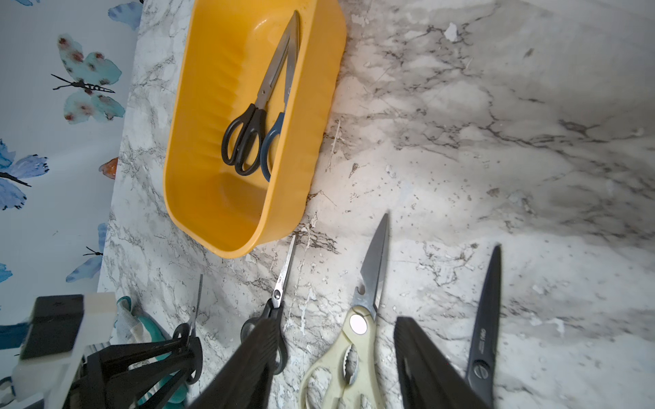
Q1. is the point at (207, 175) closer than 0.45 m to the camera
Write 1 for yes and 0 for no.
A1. 1

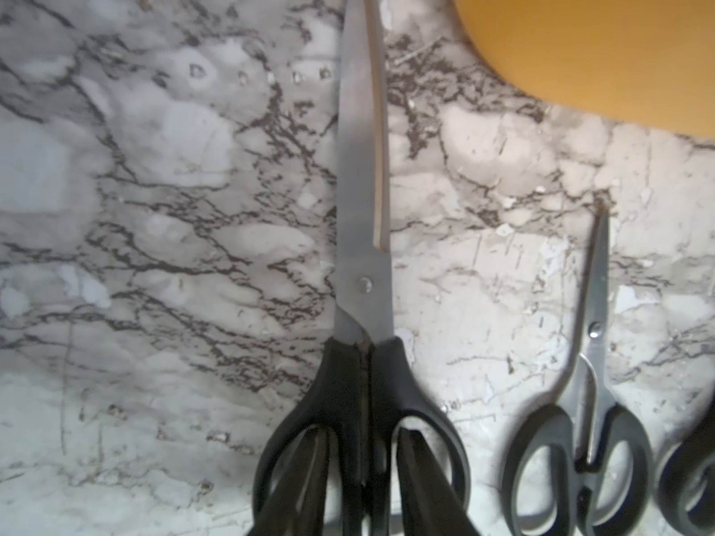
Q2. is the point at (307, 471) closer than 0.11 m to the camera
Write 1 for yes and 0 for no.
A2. 1

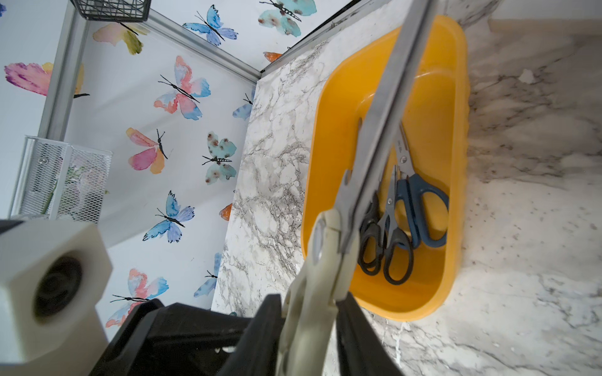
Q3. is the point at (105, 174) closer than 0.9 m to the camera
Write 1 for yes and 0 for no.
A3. 1

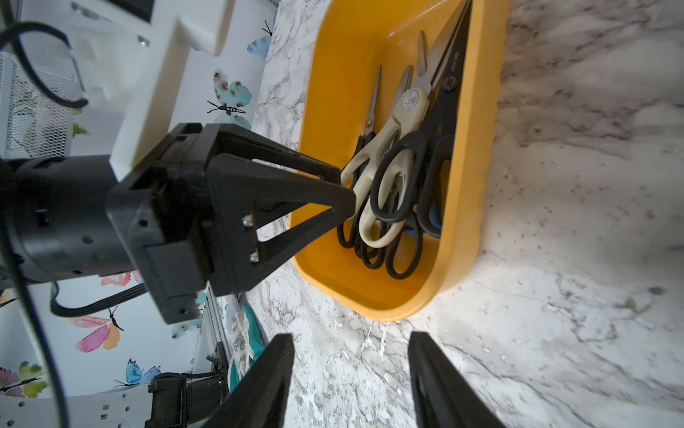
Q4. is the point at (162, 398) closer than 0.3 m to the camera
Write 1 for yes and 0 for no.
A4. 0

